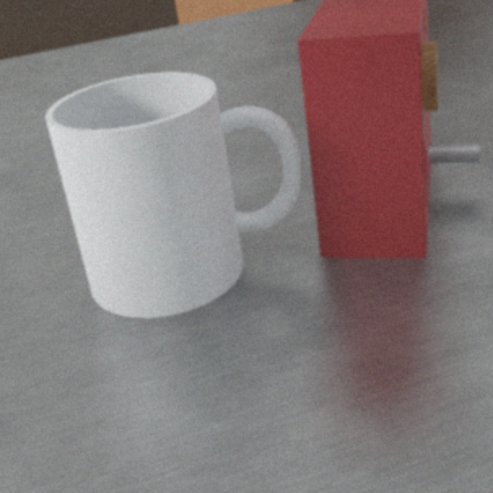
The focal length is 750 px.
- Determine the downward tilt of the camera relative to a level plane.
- 30°
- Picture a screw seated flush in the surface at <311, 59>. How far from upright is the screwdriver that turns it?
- 90°
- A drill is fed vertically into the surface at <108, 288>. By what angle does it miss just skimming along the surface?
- 0°
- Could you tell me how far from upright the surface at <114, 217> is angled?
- 0°
